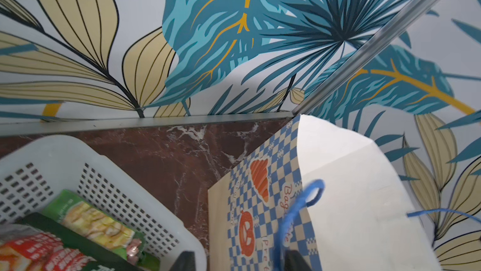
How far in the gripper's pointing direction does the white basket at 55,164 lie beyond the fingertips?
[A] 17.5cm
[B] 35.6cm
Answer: [A]
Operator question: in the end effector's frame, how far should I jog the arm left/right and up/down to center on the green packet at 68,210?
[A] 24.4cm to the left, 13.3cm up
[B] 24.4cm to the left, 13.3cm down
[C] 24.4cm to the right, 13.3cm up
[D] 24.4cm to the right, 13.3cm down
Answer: [B]
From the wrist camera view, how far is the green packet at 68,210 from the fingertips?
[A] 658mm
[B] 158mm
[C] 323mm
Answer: [C]
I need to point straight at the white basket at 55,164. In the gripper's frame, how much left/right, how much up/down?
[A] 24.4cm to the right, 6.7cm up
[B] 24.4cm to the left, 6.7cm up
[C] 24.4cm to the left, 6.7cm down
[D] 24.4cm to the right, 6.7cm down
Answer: [C]
